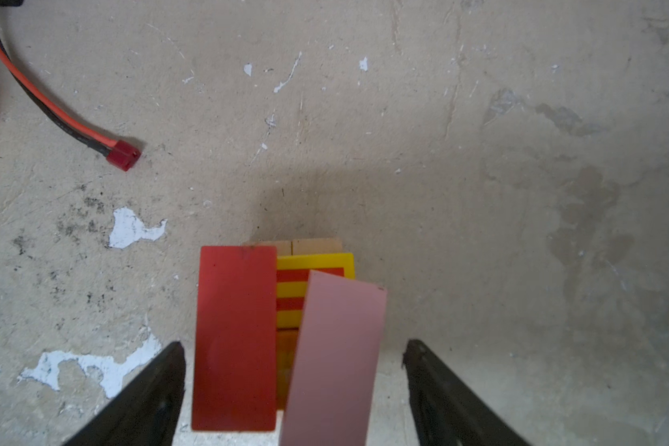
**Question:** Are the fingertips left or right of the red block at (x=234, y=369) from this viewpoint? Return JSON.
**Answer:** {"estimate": "right"}

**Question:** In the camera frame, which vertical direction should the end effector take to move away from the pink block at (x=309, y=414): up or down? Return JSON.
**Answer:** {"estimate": "up"}

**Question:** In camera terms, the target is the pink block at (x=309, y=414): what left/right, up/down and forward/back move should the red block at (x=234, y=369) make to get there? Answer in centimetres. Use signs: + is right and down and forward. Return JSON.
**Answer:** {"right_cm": 2.6, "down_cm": 1.3, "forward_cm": -0.3}

